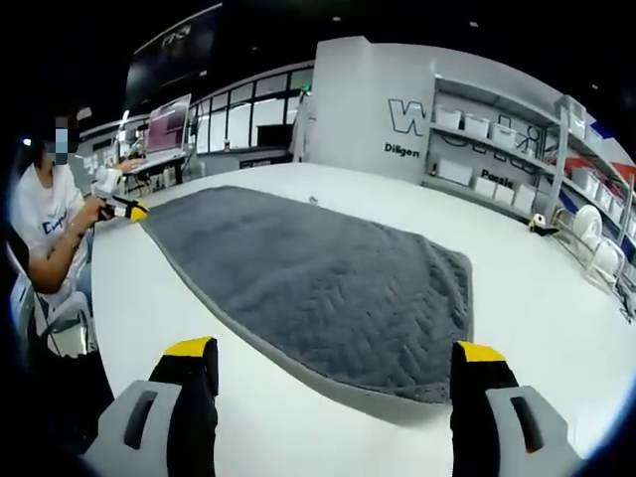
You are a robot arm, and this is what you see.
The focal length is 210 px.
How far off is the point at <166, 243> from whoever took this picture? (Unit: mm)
273 mm
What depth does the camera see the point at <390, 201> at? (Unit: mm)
609 mm
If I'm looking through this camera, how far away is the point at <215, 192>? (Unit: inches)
21.1 in
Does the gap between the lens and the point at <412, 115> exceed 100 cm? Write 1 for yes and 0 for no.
1
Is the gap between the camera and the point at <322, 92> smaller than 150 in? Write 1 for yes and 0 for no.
1
